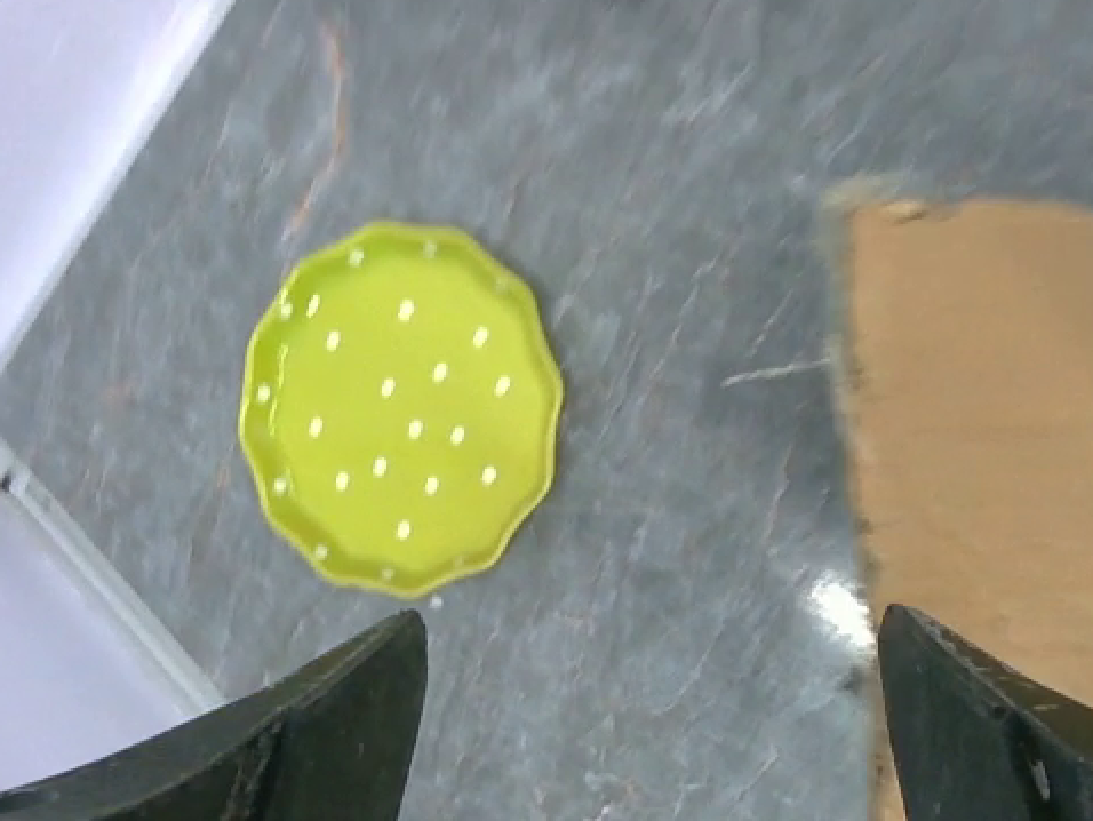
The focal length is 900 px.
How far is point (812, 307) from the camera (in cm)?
43.3
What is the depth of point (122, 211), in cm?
54.8
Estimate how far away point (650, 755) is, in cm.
46.9
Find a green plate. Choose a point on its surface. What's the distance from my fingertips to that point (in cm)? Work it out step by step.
Where the fingertips would meet: pixel (651, 630), depth: about 14.9 cm
Green plate: pixel (401, 399), depth: about 48.9 cm
Forward = object depth - fingertip depth = 48.9 - 14.9 = 34.0 cm
Right of the fingertips: about -14.0 cm
Down from the fingertips: about -8.4 cm
Distance = sqrt(forward^2 + right^2 + down^2) = sqrt(34.0^2 + (-14.0)^2 + (-8.4)^2) = 37.7 cm
